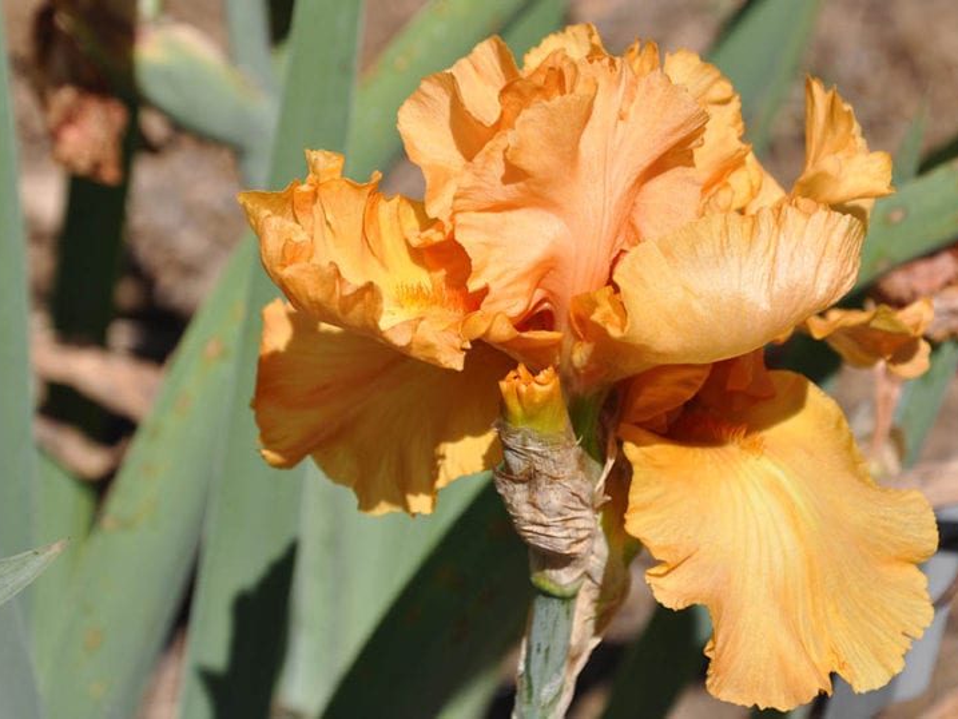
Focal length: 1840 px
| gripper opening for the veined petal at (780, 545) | 6.4 centimetres |
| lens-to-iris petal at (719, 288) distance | 33.0 centimetres |
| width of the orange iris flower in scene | 14.7 centimetres |
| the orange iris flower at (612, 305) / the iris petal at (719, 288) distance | 2.3 centimetres |
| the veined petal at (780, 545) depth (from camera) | 34.8 centimetres |
